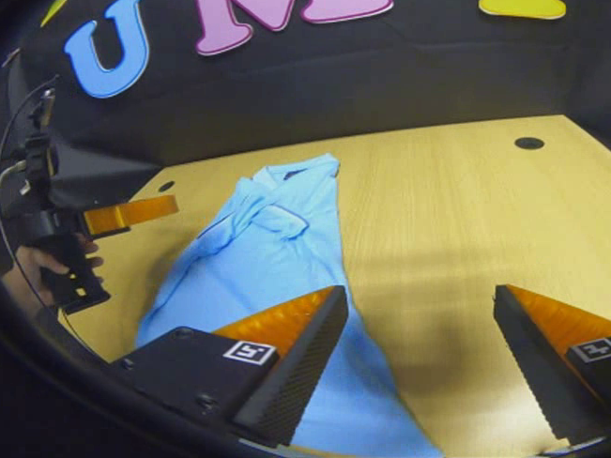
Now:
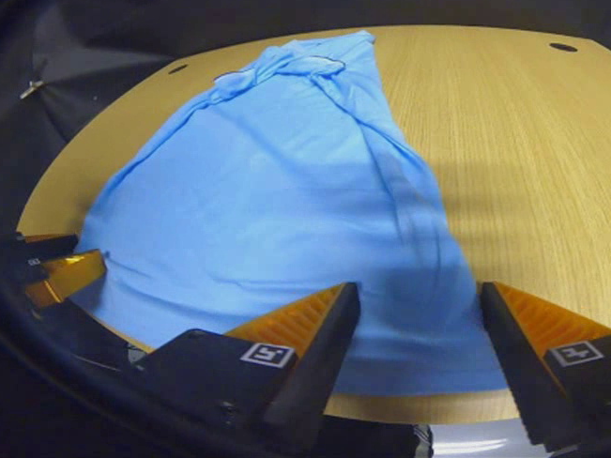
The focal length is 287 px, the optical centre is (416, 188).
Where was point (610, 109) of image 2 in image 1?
[574, 232]
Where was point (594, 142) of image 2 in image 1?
hidden
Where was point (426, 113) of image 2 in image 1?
[379, 289]
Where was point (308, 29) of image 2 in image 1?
[278, 145]
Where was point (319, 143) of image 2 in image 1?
hidden
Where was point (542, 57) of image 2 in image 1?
[506, 168]
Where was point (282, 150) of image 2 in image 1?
hidden
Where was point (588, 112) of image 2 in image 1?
[545, 249]
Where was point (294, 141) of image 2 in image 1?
hidden
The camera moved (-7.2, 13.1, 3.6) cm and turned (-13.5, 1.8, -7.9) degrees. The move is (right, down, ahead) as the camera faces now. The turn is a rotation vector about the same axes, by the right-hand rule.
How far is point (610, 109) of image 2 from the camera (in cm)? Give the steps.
Same point in image 1: (574, 232)
Lens distortion: too large to triangulate
Depth by eye ≈ 28.8 cm
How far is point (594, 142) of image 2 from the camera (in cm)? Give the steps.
Same point in image 1: hidden, so can't triangulate
Depth by eye ≈ 24.1 cm
